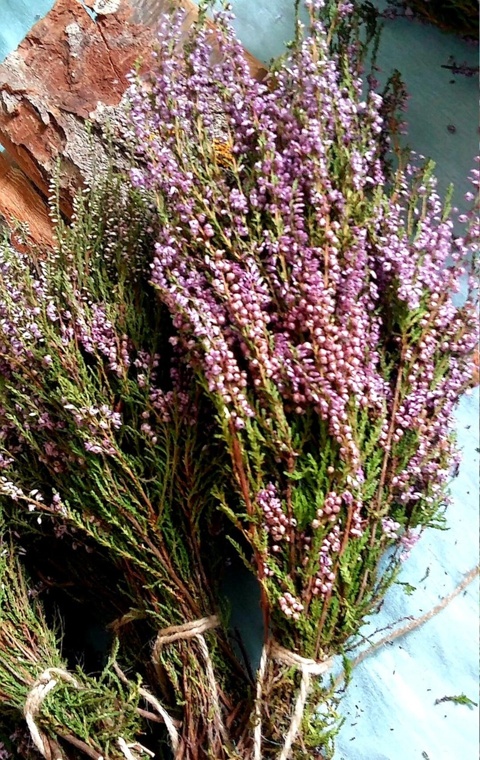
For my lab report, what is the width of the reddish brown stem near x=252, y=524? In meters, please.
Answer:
0.002 meters
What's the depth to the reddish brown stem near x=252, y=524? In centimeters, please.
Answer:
39.7 centimeters
